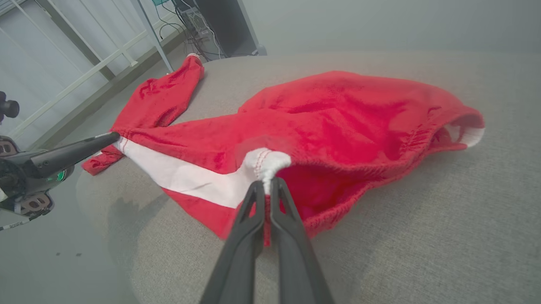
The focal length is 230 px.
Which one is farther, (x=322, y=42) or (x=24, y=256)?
(x=24, y=256)

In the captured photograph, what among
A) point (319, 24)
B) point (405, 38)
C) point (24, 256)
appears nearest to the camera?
point (405, 38)

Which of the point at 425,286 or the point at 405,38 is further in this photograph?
the point at 405,38

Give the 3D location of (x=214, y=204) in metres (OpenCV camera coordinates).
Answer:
(-0.056, 0.052, 0.232)

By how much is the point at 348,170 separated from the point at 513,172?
0.140 metres

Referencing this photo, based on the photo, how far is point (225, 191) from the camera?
0.762 feet

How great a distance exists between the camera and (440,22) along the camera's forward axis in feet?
1.671

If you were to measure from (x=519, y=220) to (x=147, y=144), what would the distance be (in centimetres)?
34.5

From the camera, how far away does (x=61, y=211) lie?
3.324 ft

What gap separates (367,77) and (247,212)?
25.7 centimetres

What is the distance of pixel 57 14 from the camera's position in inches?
51.54

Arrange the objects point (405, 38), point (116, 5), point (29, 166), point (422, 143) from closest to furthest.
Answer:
point (422, 143), point (29, 166), point (405, 38), point (116, 5)

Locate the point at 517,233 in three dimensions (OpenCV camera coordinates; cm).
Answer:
(17.3, 5.7, 16.0)

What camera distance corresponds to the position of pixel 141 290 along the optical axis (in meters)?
0.248

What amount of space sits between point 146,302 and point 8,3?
6.051ft

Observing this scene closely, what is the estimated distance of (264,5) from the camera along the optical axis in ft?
2.424

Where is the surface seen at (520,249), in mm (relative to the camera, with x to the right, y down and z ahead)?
(169, 66, 154)

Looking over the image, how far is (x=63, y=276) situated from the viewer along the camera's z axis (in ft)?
2.581

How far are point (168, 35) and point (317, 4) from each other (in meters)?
1.408

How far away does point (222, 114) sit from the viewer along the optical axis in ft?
1.278

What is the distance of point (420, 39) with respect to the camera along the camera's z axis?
0.556 meters

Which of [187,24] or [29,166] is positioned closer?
[29,166]

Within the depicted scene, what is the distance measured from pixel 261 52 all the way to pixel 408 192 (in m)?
0.831
